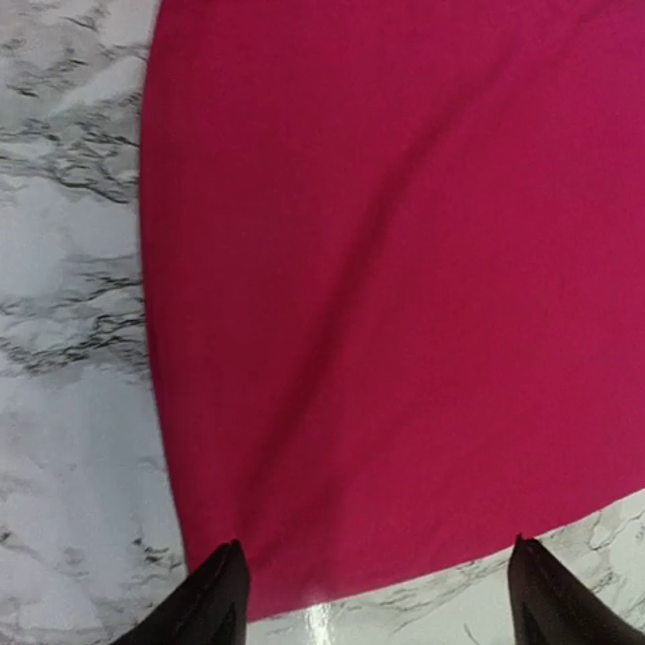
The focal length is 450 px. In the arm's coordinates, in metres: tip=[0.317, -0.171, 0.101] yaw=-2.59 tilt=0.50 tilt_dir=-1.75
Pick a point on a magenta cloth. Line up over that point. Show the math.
Magenta cloth: at (468, 254)
Spot straight below the gripper: (299, 447)
Offset right in the image ≈ 0.081 m
Offset up in the image ≈ 0.080 m
Image right, in the arm's axes = (cos(yaw), sin(yaw)) = (cos(-2.59), sin(-2.59)) = (-0.852, -0.524)
Image up, in the arm's axes = (-sin(yaw), cos(yaw)) = (0.524, -0.852)
Move = offset right × image right + offset up × image up = 0.081 × (-0.852, -0.524) + 0.080 × (0.524, -0.852) = (-0.027, -0.111) m
New position = tip + move = (0.317, -0.171) + (-0.027, -0.111) = (0.290, -0.282) m
Distance to move = √((-0.027)² + (-0.111)²) = 0.114 m
Lined up before the move (within 0.02 m)? 0.114 ≥ 0.02, so no
